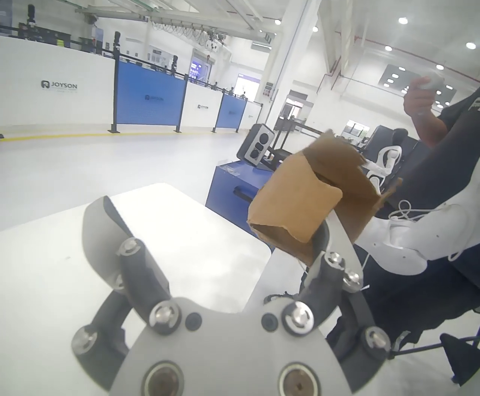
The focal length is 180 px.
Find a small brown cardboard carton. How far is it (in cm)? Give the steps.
Pixel: (302, 183)
Endpoints: (280, 248), (358, 153)
Apparent size = sqrt((358 - 280)^2 + (248 - 153)^2) = 123 px
Real size ≈ 8.8 cm
Depth = focal length * real size / apparent size = 180 * 8.8 / 123 = 12.9 cm
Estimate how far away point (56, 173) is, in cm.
173.2
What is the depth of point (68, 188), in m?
1.627
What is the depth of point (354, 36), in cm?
546.8
